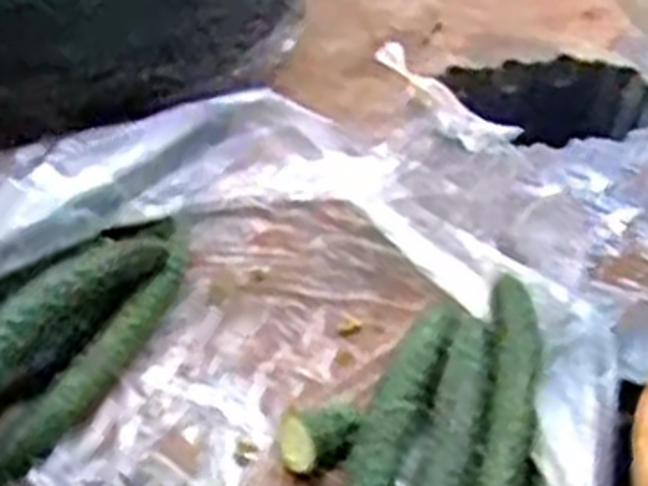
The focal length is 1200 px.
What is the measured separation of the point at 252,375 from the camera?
851mm

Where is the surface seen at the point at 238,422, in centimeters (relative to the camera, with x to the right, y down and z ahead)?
(-5.7, 12.0, 81.5)

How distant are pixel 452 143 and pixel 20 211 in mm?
323

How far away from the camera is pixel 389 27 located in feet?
3.939

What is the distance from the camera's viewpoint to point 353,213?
0.959m

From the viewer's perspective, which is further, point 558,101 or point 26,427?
point 558,101

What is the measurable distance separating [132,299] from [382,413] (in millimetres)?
202

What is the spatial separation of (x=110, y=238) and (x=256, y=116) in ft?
0.501

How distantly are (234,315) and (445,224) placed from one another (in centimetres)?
17.4

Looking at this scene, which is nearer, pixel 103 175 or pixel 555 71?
pixel 103 175

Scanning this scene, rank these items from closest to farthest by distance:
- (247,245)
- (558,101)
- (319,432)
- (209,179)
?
(319,432)
(209,179)
(247,245)
(558,101)

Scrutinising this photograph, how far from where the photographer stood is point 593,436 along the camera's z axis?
2.491 ft

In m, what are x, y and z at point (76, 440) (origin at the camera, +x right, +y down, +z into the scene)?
(-0.162, 0.128, 0.793)

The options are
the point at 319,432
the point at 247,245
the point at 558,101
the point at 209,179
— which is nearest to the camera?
the point at 319,432

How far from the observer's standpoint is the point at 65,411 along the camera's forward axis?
803mm

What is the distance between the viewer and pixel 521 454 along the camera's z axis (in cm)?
75.5

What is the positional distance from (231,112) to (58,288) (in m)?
0.190

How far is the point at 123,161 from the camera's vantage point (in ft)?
2.958

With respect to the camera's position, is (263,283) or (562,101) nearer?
(263,283)

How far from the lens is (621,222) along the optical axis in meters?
0.993

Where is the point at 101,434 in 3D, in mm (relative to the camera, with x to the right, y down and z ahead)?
(-146, 126, 800)

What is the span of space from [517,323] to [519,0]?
49.1 cm

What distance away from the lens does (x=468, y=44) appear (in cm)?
121.4
